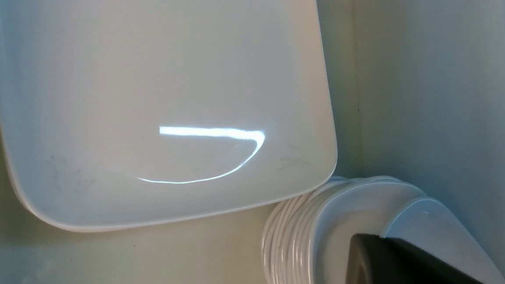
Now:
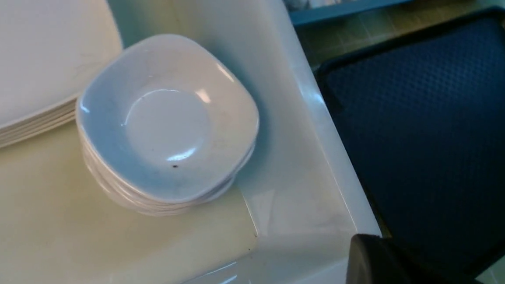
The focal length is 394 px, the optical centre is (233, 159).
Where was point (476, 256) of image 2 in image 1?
out of view
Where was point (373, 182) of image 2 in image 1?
out of view
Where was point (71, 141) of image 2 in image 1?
[240, 216]
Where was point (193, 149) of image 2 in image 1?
out of view
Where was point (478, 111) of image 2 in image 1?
out of view
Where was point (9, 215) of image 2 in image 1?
out of view
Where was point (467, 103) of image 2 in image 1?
out of view
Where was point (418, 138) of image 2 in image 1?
out of view
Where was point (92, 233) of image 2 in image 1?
out of view
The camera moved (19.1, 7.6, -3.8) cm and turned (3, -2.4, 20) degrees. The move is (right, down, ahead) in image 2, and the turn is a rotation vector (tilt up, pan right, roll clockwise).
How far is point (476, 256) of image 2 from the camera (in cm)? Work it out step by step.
Same point in image 1: out of view, so can't triangulate
Depth by eye ≈ 47.3 cm
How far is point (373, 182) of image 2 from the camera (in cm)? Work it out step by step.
Same point in image 1: out of view, so can't triangulate
Depth by eye ≈ 45.8 cm
